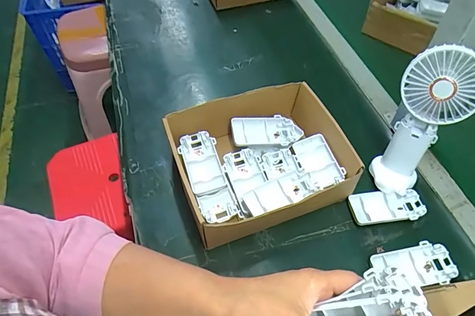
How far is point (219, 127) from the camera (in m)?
0.44
